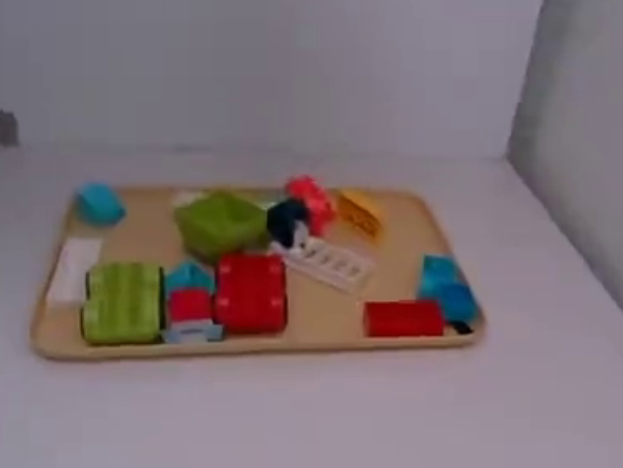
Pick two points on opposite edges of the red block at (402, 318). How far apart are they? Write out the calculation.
Physical size ≈ 6.7 cm
Edge pixels: (364, 320), (442, 317)
Apparent size = sqrt((442 - 364)^2 + (320 - 317)^2) = 78 px
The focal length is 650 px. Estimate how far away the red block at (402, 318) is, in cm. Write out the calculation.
Distance = focal length * physical size / apparent size = 650 * 6.7 / 78 = 55.8 cm
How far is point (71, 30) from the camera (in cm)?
70.5
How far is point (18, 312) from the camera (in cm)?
52.6
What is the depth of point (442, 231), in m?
0.69
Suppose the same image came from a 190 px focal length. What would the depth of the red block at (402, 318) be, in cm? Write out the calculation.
Distance = focal length * physical size / apparent size = 190 * 6.7 / 78 = 16.3 cm
